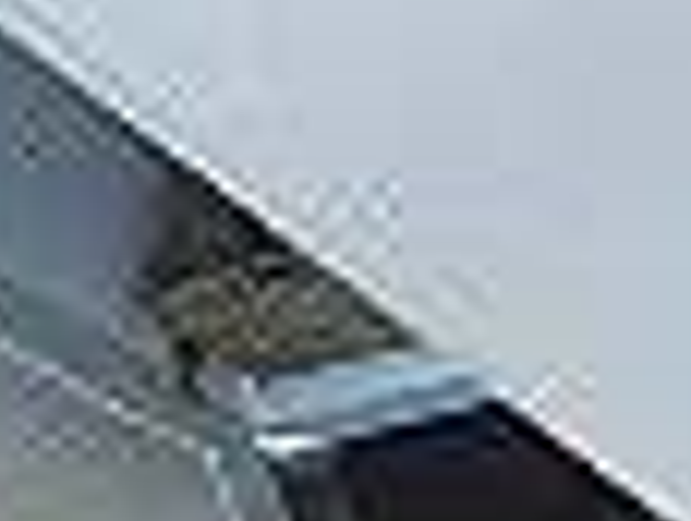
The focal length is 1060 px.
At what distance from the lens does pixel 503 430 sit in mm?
1101

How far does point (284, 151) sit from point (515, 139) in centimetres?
8.5

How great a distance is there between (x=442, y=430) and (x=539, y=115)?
2.848 ft

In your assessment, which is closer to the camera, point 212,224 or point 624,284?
point 624,284

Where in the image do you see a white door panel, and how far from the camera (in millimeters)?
(600, 151), 328 millimeters

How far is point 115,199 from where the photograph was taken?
1.133 meters

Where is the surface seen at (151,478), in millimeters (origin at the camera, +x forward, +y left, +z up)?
(941, 177, -199)

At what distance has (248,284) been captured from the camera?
3.340 ft

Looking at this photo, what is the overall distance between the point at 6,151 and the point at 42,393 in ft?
0.869

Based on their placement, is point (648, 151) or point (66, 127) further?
point (66, 127)

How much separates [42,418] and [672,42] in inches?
25.73

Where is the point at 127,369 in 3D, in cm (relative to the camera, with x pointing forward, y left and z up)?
(104.4, 22.0, -11.0)

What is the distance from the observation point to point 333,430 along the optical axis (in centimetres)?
118.6

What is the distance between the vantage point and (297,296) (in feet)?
3.366

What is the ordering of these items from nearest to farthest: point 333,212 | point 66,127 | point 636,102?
point 333,212 → point 636,102 → point 66,127

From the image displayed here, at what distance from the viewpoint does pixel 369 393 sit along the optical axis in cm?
112.8

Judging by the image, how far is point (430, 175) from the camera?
0.892 feet

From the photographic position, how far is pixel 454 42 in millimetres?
275
